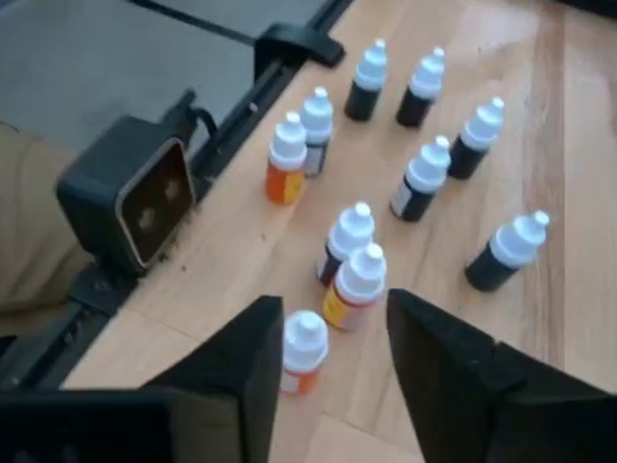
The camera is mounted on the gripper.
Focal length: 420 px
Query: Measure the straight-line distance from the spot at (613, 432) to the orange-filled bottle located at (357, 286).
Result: 11.5 cm
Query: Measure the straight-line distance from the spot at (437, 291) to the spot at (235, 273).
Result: 9.4 cm
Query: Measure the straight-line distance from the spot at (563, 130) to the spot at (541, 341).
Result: 17.2 cm
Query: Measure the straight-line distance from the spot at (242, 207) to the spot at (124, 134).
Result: 7.0 cm
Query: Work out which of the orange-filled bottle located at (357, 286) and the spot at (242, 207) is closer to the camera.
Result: the orange-filled bottle located at (357, 286)
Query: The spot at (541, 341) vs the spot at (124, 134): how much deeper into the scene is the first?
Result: 3.6 cm
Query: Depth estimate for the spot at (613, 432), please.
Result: 4.1 cm
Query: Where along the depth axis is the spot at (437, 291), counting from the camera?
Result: 19.9 cm
